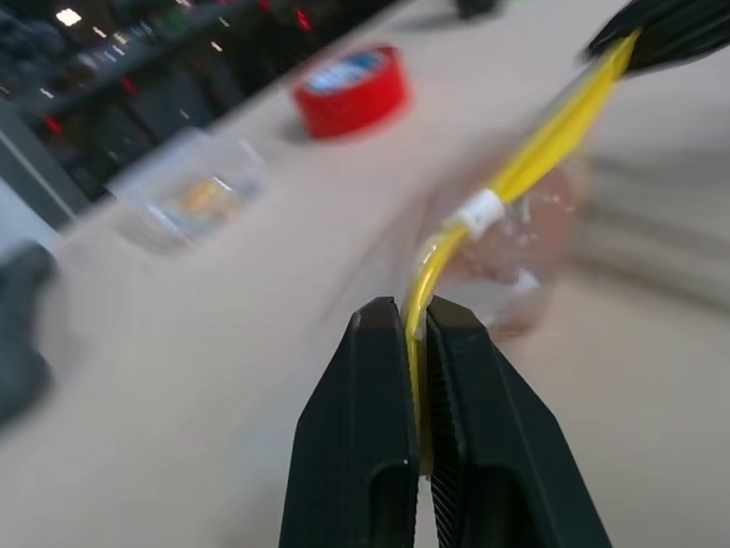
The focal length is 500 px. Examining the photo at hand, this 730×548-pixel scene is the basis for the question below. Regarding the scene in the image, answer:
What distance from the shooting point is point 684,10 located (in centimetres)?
17.5

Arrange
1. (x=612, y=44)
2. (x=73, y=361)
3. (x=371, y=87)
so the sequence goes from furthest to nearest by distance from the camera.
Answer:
(x=371, y=87)
(x=73, y=361)
(x=612, y=44)

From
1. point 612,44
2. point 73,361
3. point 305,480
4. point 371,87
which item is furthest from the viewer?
point 371,87

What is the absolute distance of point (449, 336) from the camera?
7.6 cm

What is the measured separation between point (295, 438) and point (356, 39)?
0.69 m

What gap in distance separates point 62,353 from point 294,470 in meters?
0.35

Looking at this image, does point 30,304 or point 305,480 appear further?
point 30,304

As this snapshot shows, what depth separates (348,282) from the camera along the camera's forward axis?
0.951 feet

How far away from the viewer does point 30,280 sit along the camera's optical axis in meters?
0.39

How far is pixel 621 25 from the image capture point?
0.19 m

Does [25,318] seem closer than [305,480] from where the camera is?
No

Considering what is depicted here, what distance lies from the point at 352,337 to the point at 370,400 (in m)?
0.01

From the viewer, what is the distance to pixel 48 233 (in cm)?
69.7

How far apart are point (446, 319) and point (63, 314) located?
399mm

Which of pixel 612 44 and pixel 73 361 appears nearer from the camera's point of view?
pixel 612 44

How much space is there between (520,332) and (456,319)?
0.15 metres

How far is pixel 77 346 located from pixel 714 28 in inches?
15.53

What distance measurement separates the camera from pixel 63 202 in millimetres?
694

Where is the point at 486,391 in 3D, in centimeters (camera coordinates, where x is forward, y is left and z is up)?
(6.7, -1.6, -1.6)

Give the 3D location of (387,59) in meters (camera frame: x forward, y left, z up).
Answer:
(0.445, -0.020, 0.193)

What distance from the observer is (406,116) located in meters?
0.44

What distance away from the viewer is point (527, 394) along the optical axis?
6.8 centimetres

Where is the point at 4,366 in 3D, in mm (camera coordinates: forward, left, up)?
(291, 215, -55)
